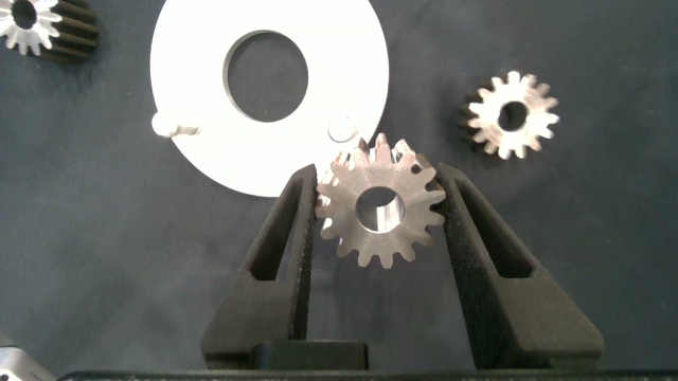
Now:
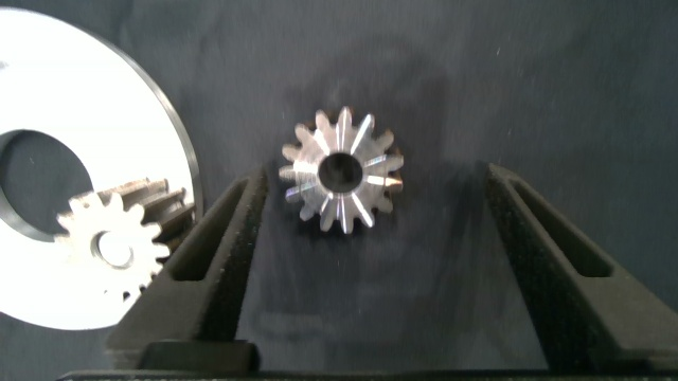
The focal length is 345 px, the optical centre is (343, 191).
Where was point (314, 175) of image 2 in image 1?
[497, 113]
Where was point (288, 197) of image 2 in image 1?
[473, 124]
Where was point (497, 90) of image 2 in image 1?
[616, 96]
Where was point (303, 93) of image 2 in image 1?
[483, 62]
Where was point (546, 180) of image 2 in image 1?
[629, 167]
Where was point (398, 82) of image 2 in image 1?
[552, 72]
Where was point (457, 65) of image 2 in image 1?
[595, 71]
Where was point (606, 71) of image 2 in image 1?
out of view
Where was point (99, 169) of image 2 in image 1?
[318, 75]
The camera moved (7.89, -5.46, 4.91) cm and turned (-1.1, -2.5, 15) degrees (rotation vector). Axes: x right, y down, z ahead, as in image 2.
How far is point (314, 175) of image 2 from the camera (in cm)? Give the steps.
Same point in image 1: (497, 113)
Lens distortion: small
Without the rotation = (497, 113) rotated by (1.1, 2.5, -15) degrees = (489, 64)
Disparity in x = 489 - 314 = 175 px
Pixels from centre = 489 - 343 = 146 px
Depth = (focal length · move right - pixels from centre · move ahead) / disparity = (345 · 7.89 - 146 · 4.91) / 175 = (2722.05 - 716.86) / 175 = 2005.19 / 175 = 11.5 cm
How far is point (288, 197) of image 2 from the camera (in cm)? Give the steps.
Same point in image 1: (473, 124)
Lens distortion: small
Without the rotation = (473, 124) rotated by (1.1, 2.5, -15) degrees = (468, 82)
Disparity in x = 468 - 288 = 180 px
Pixels from centre = 468 - 343 = 125 px
Depth = (focal length · move right - pixels from centre · move ahead) / disparity = (345 · 7.89 - 125 · 4.91) / 180 = (2722.05 - 613.75) / 180 = 2108.3 / 180 = 11.7 cm
